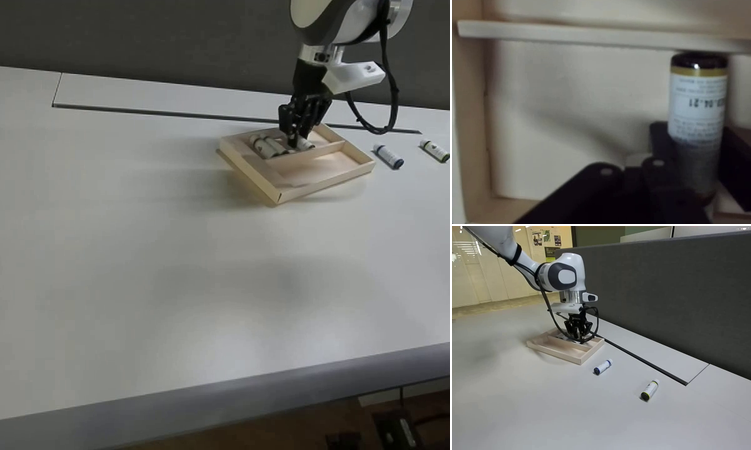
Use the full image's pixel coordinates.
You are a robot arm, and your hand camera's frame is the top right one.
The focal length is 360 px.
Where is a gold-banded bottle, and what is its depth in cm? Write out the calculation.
Position in the image: (698, 97)
Endpoints: (667, 125), (722, 128)
Apparent size = sqrt((722 - 667)^2 + (128 - 125)^2) = 55 px
True size ≈ 2.3 cm
Distance from the camera = focal length * true size / apparent size = 360 * 2.3 / 55 = 15.1 cm
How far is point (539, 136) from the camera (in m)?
0.176
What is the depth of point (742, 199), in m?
0.140
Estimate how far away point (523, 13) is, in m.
0.161
